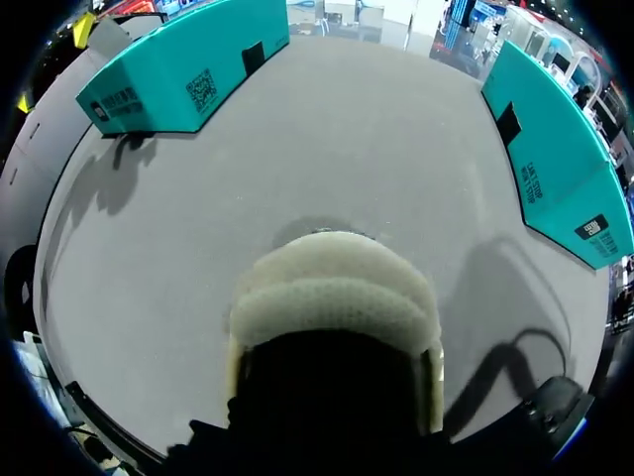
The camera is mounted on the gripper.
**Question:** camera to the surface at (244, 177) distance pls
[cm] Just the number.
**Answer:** 17.5

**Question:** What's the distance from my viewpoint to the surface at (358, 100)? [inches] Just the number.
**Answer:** 8.4

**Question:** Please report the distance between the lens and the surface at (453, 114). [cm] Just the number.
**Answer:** 21.3

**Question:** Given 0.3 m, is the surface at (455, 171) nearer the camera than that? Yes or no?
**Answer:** Yes.

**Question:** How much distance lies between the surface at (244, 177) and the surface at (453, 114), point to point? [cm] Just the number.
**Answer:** 27.3

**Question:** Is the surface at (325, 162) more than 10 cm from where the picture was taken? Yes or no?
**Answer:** Yes.

